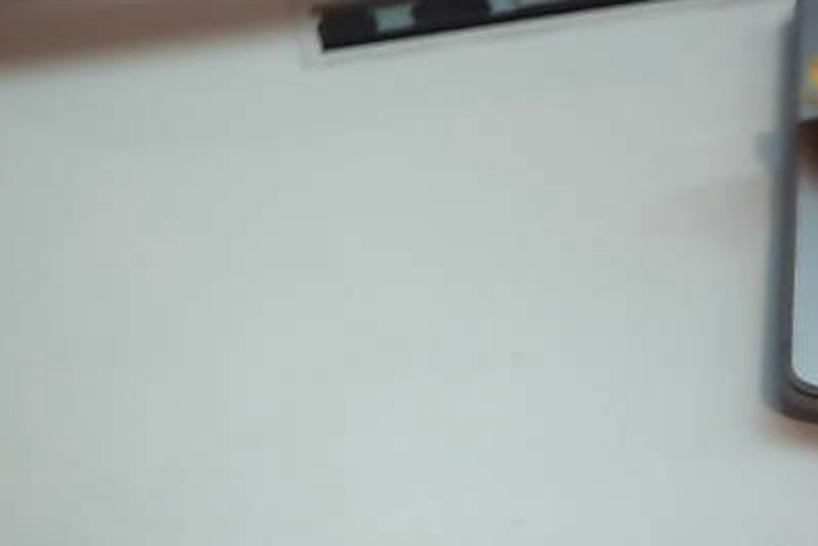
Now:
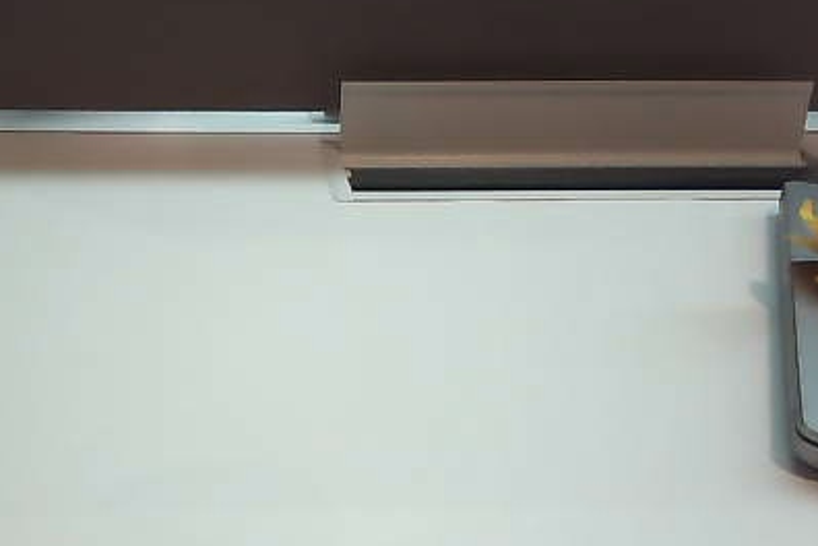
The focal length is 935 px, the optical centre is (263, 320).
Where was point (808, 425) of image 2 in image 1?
[796, 371]
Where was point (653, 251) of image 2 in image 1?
[652, 103]
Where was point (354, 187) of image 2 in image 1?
[325, 42]
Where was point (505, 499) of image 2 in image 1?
[486, 487]
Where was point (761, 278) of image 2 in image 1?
[768, 129]
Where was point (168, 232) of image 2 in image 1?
[129, 146]
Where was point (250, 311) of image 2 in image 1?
[223, 254]
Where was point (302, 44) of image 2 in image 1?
out of view
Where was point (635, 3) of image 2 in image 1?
out of view
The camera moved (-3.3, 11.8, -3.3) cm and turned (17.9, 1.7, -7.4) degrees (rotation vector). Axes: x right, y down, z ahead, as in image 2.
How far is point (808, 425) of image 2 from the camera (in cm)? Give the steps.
Match in image 1: (796, 371)
Lens distortion: small
Without the rotation = (796, 371) rotated by (-17.9, -1.7, 7.4) degrees = (770, 749)
Shift in y = 749 - 425 = 324 px
Pixels from centre = 749 - 320 = 429 px
Depth = (focal length * move down - pixels from centre * move ahead) / shift = (935 * 11.8 - 429 * (-3.3)) / 324 = (11033 - (-1415.7)) / 324 = 12448.7 / 324 = 38.4 cm
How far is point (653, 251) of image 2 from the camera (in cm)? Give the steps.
Match in image 1: (652, 103)
Lens distortion: small
Without the rotation = (652, 103) rotated by (-17.9, -1.7, 7.4) degrees = (620, 448)
Shift in y = 448 - 251 = 197 px
Pixels from centre = 448 - 320 = 128 px
Depth = (focal length * move down - pixels from centre * move ahead) / shift = (935 * 11.8 - 128 * (-3.3)) / 197 = (11033 - (-422.4)) / 197 = 11455.4 / 197 = 58.1 cm
